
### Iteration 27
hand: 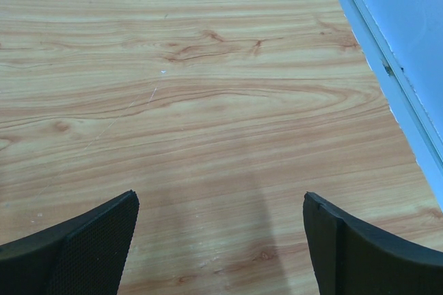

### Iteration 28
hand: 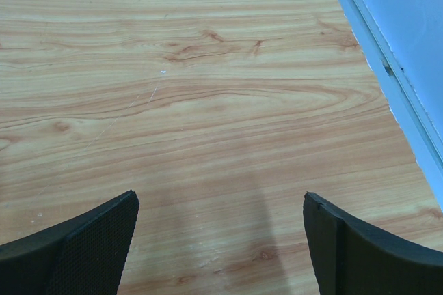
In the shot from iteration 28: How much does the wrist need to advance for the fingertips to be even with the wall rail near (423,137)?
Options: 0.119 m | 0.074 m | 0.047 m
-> 0.119 m
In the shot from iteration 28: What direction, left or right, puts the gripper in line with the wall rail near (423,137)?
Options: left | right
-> right
